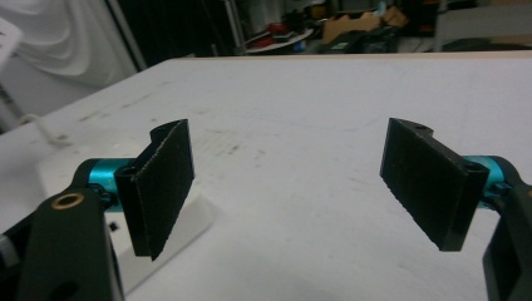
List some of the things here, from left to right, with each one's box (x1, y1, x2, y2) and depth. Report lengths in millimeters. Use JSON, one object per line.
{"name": "white curtain", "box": [0, 0, 136, 87], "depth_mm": 1519}
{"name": "cardboard box", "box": [322, 13, 381, 44], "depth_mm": 2436}
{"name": "cardboard box", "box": [381, 6, 409, 28], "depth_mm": 2275}

